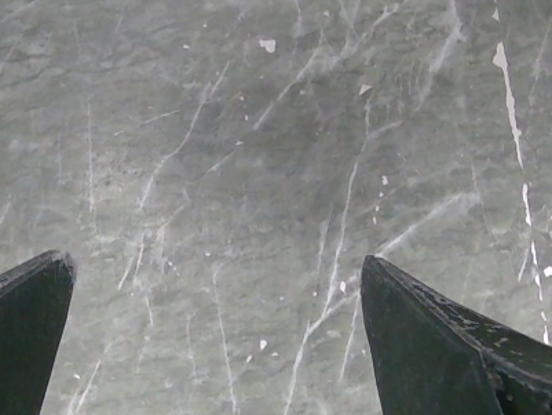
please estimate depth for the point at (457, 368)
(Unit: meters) approx. 0.095 meters
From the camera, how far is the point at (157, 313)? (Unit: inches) approx. 14.3 inches
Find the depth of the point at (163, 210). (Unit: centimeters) approx. 38.0 centimeters
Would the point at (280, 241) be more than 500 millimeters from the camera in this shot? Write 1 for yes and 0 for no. 0
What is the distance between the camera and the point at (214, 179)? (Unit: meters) approx. 0.387 meters
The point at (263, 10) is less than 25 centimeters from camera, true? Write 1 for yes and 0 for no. 0
